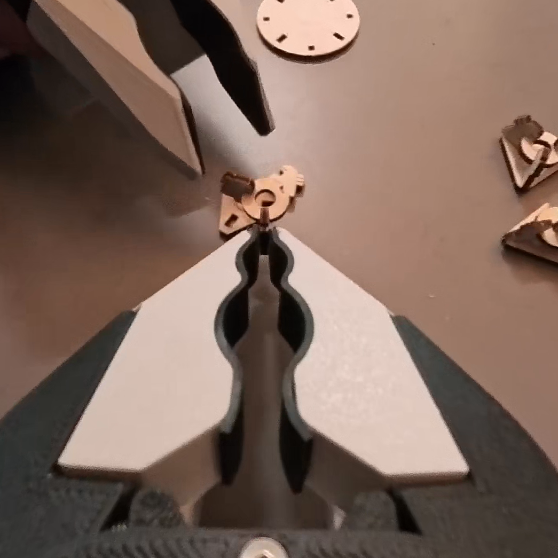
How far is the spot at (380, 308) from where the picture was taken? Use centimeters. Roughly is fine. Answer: Depth: 10 centimeters.
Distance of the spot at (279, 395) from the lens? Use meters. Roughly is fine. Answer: The camera is 0.15 meters from the spot at (279, 395).
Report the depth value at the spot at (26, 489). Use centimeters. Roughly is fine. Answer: Depth: 6 centimeters.
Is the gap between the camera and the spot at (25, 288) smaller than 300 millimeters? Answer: yes
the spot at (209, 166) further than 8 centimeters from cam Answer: yes
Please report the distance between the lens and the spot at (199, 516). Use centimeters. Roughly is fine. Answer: The spot at (199, 516) sits about 14 centimeters away.
